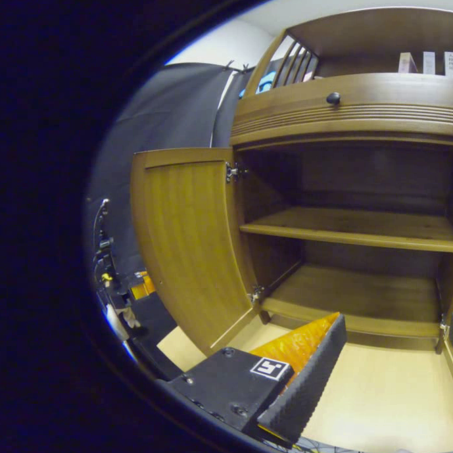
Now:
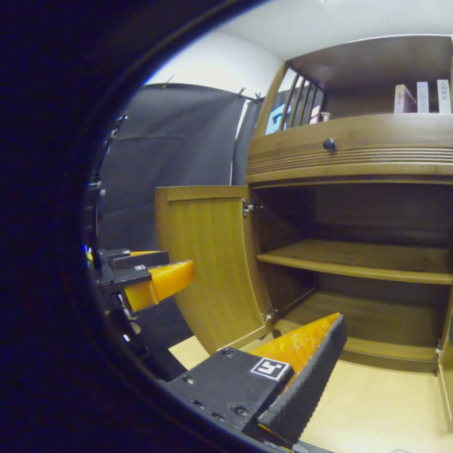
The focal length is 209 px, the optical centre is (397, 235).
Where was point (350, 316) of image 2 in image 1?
[344, 291]
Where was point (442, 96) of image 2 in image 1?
[449, 67]
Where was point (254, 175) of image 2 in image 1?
[241, 135]
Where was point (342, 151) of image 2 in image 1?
[347, 106]
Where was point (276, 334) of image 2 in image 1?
[264, 316]
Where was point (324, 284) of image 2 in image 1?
[312, 256]
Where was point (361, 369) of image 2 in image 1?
[358, 350]
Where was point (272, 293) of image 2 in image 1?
[257, 268]
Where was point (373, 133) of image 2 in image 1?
[382, 90]
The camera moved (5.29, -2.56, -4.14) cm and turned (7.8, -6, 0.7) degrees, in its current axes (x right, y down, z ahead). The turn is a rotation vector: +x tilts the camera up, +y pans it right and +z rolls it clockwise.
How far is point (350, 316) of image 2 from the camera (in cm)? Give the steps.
In image 1: (344, 291)
Lens distortion: too large to triangulate
Depth ≈ 65.2 cm
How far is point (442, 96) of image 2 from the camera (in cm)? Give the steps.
In image 1: (449, 67)
Lens distortion: too large to triangulate
Depth ≈ 51.1 cm
